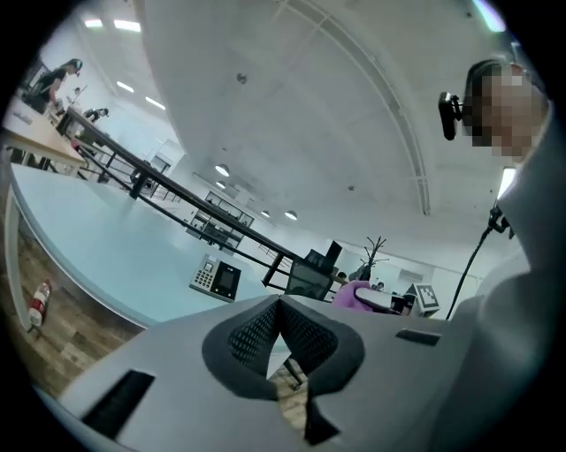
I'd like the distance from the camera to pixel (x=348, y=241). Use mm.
4124 millimeters.
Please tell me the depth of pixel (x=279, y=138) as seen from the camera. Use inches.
128.8 inches.
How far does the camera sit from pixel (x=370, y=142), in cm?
218.6 centimeters.
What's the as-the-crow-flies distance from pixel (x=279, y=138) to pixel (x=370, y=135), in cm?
228.2 centimeters.
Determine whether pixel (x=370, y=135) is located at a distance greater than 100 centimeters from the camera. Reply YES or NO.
YES.
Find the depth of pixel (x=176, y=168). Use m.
4.288 meters.
